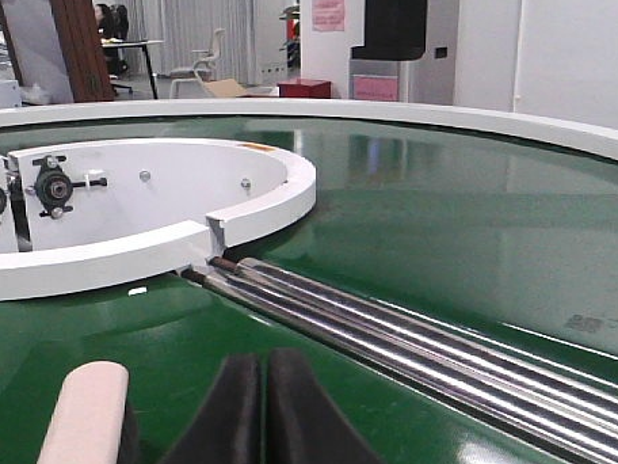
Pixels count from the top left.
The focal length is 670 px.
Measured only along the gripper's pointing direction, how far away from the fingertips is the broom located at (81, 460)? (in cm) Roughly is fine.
16

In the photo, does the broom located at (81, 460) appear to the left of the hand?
Yes.

